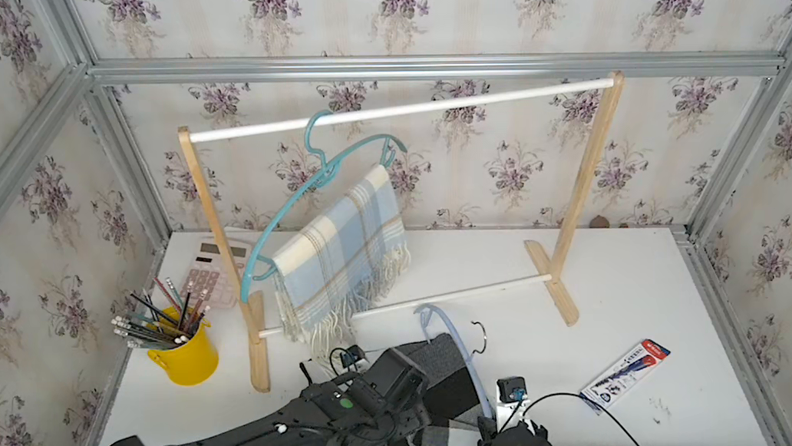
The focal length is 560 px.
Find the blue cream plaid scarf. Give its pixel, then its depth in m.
(348, 265), 0.915 m
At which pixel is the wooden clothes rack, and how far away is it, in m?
(556, 279), 1.129 m
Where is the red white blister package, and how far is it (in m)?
(648, 355), 1.010 m
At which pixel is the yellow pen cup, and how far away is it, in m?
(193, 361), 0.926 m
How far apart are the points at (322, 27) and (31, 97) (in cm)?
46.2
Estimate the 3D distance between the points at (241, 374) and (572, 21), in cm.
83.4
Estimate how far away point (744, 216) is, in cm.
112.0
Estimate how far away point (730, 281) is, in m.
1.180
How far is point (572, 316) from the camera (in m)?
1.077
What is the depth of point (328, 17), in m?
0.935
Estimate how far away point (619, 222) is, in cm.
127.1
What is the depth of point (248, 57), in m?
0.978
